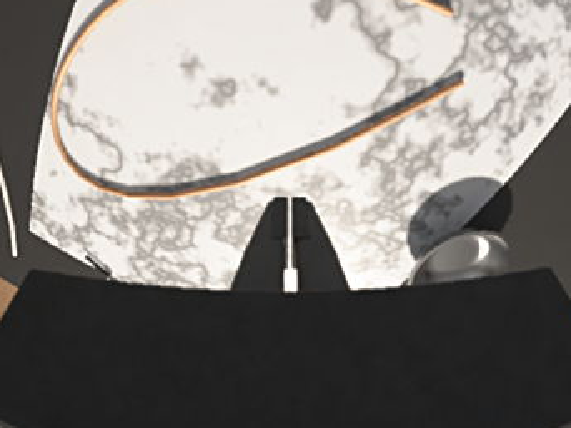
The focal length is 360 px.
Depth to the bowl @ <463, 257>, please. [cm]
25.3cm.
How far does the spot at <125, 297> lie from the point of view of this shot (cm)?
7.6cm.
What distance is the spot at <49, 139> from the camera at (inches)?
7.9in.
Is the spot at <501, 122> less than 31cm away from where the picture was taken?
Yes.
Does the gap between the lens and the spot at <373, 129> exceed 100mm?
Yes.
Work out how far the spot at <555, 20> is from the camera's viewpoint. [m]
0.143m.
